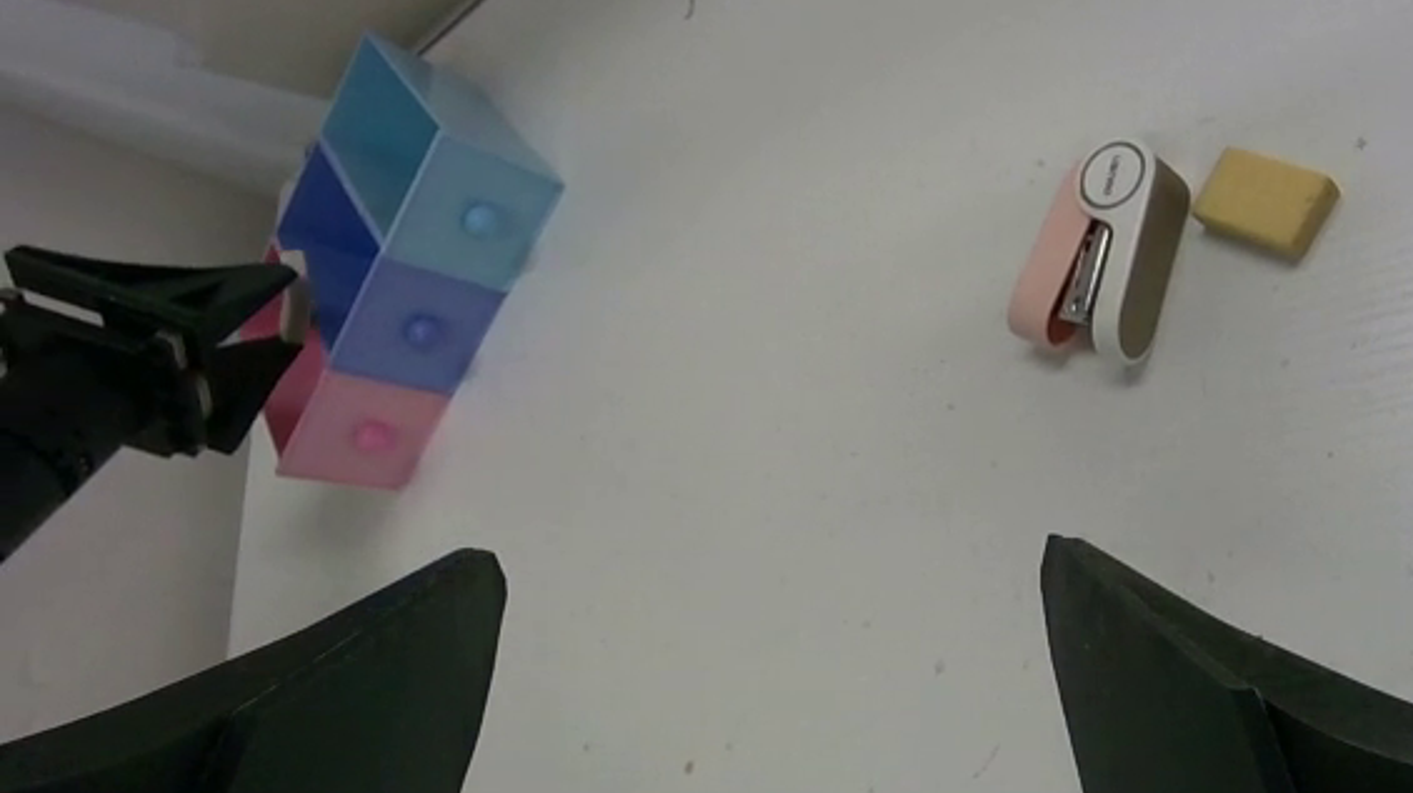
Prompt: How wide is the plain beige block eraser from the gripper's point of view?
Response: 33mm

